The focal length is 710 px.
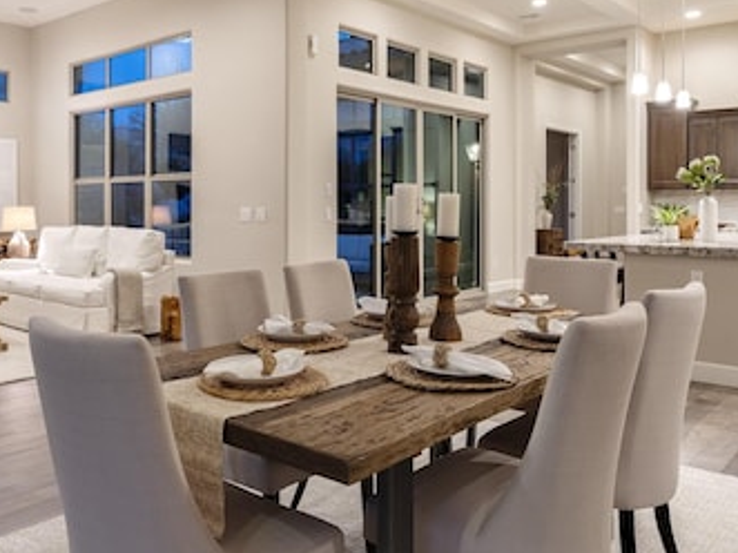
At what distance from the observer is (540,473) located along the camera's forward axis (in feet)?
5.42

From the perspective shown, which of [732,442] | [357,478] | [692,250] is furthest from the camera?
[692,250]

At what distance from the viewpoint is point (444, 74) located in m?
7.72

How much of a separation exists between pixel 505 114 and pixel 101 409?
804 cm

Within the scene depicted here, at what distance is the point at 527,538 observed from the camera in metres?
1.68

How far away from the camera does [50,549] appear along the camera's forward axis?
2.39 metres

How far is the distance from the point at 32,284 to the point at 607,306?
4789 millimetres

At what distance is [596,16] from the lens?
781 centimetres

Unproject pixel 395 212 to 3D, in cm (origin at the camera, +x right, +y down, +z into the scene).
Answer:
(7, -20, 217)

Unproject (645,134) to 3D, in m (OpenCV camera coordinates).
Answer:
(3.11, -1.64, 8.51)

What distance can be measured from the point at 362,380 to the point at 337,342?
0.39 metres

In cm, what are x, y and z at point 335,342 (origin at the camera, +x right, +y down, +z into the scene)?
(-11, 20, 228)

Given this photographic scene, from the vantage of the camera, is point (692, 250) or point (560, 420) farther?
point (692, 250)

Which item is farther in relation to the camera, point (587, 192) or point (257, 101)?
point (587, 192)

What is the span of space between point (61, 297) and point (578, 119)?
8082 mm

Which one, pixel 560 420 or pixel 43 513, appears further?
pixel 43 513

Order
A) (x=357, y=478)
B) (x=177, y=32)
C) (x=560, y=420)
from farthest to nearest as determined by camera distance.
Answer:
(x=177, y=32) > (x=560, y=420) > (x=357, y=478)

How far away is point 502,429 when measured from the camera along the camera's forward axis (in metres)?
2.46

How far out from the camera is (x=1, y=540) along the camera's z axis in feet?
7.99

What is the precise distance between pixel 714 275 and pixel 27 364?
15.2 feet

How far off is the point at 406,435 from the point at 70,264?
18.2 feet

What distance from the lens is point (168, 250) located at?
22.0ft

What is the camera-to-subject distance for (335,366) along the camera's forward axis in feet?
6.69
